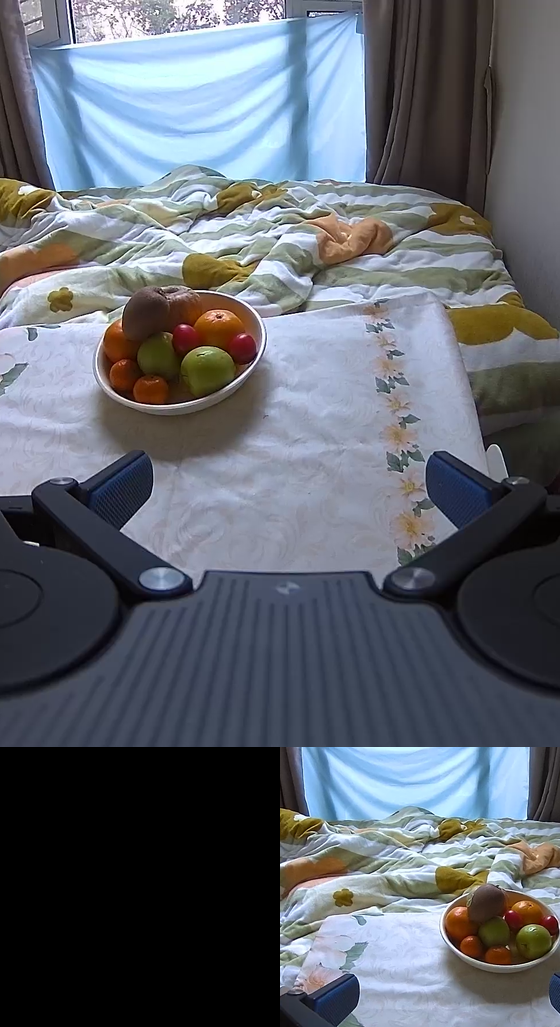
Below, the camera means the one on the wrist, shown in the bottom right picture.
the white bowl at (549,951) → the blue sheet at (414,766) length: 140 centimeters
the table at (414,989) → the rumpled flowered quilt at (335,878) length: 65 centimeters
lens-to-rumpled flowered quilt at (335,878) distance: 92 centimeters
width (the brown kiwi at (486,903)): 6 centimeters
the table at (414,989) camera range: 40 centimeters
